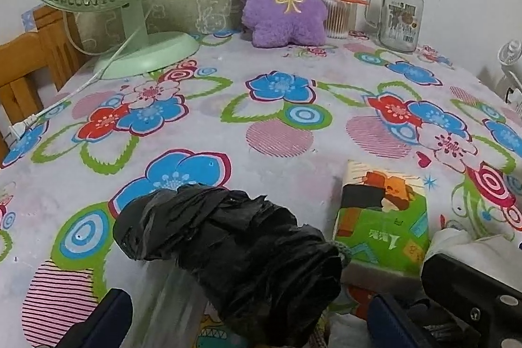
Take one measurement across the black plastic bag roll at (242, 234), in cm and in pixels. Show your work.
True span ≈ 3.9 cm
Edges: (204, 291), (265, 200)
Span in pixels = √((265 - 204)² + (291 - 200)²) = 110 px
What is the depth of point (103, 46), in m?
0.457
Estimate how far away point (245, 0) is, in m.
0.375
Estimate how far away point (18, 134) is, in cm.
26.7
